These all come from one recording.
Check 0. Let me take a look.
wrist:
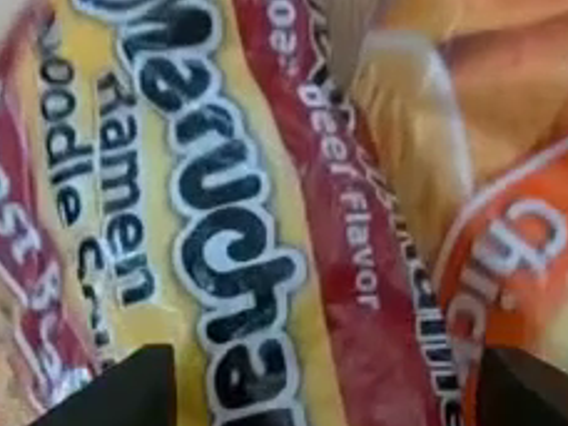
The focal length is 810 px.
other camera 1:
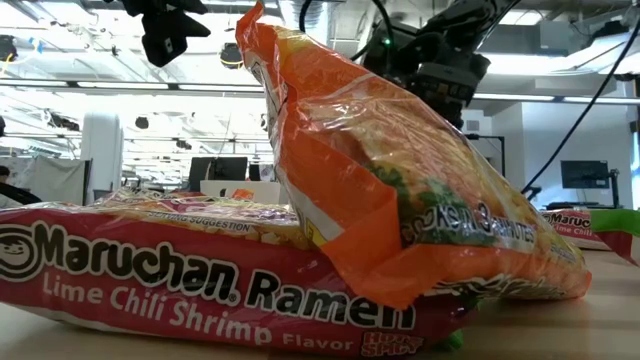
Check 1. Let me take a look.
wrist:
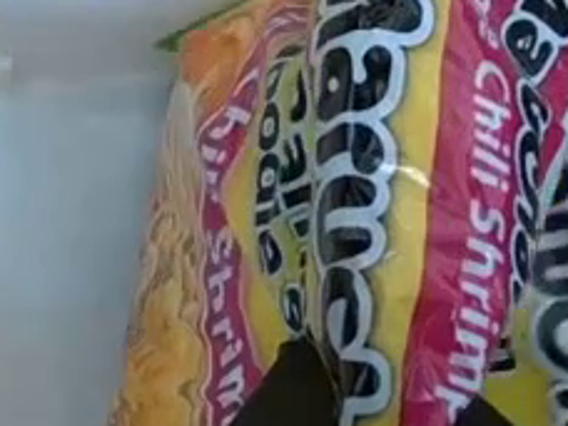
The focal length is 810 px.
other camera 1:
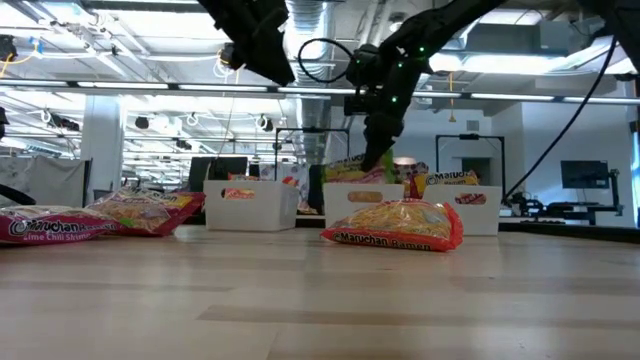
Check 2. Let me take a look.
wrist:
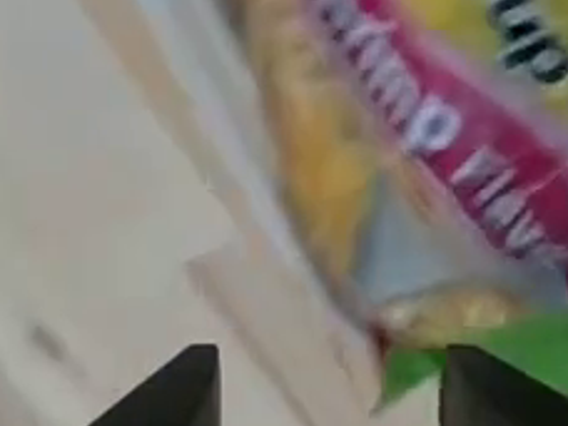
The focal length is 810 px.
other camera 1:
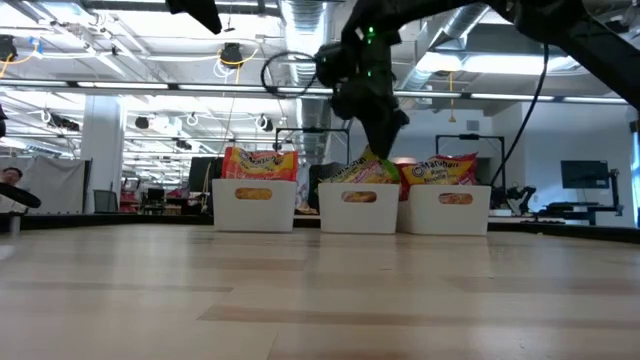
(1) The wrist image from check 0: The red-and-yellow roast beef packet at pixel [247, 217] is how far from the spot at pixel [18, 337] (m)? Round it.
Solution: 0.05
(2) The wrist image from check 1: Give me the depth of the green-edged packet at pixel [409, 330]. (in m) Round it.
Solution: 0.08
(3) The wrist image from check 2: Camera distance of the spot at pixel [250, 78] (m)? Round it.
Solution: 0.23
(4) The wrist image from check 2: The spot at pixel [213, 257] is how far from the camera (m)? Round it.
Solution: 0.25
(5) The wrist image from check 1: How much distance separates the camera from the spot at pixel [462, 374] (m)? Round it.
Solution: 0.08
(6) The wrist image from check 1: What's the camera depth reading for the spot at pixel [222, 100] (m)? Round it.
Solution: 0.14
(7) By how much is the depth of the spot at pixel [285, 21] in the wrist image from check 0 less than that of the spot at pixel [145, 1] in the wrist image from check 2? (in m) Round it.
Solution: 0.10
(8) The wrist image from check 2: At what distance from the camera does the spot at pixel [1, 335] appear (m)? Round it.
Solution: 0.26
